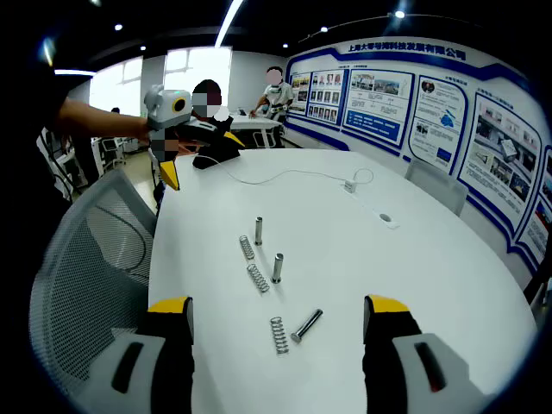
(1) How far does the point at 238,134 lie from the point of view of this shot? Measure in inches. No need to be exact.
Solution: It's roughly 94 inches from the lens.
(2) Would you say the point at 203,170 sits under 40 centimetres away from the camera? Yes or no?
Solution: no
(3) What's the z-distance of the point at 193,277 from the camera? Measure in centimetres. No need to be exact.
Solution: Somewhere near 26 centimetres.
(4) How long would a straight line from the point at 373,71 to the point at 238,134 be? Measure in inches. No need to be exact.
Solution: It comes to 89 inches.
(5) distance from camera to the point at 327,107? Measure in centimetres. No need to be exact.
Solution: Depth: 290 centimetres.
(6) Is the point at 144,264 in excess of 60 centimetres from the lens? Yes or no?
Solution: no
